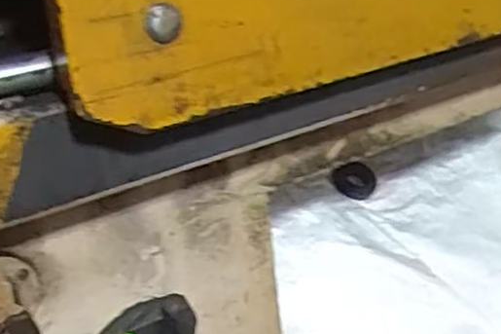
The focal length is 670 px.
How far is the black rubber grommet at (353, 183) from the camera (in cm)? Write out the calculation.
Edge pixels: (330, 180), (377, 180)
Real size ≈ 7.8 cm
Size in pixels = 377 - 330 = 47 px
Distance from the camera = focal length × real size / size in pixels = 670 × 7.8 / 47 = 111.2 cm
